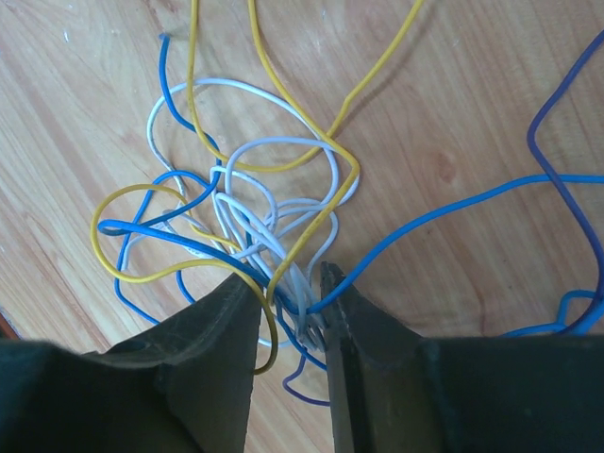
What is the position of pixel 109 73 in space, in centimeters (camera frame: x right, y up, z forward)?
(-7.3, 5.8, 15.4)

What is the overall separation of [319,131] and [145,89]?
0.070 meters

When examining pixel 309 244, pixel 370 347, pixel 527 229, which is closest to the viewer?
pixel 370 347

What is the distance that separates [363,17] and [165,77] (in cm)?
7.1

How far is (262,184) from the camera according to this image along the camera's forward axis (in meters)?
0.147

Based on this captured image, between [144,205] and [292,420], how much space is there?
118 mm

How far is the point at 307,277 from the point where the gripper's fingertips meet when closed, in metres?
0.006

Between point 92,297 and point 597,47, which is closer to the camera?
point 597,47

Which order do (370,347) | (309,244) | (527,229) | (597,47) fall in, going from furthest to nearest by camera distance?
(309,244), (527,229), (597,47), (370,347)

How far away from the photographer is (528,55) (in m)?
0.104

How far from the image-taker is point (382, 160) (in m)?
0.129

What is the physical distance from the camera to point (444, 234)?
0.131 m

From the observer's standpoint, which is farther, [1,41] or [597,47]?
[1,41]

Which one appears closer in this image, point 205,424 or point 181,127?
point 205,424

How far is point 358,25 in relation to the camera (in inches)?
4.59

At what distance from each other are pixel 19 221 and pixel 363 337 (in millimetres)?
203

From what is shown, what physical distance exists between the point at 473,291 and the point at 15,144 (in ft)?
0.672

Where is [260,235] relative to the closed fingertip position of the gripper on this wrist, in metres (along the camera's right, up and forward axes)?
(-0.010, 0.014, -0.015)

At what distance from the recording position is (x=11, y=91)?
0.573ft

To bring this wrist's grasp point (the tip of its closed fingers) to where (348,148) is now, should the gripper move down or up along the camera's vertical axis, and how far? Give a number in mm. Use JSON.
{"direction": "up", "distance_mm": 42}

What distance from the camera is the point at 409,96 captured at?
119 millimetres

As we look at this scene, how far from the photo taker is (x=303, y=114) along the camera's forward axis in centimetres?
13.1

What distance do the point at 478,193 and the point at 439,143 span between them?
19mm

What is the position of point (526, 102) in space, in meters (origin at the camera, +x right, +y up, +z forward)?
(0.061, 0.034, 0.109)

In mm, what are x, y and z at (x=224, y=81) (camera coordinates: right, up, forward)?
(-26, 49, 137)

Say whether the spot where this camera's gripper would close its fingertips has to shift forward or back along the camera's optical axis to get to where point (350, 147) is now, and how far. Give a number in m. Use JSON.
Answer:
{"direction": "back", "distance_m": 0.018}

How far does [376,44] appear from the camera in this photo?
0.117 m
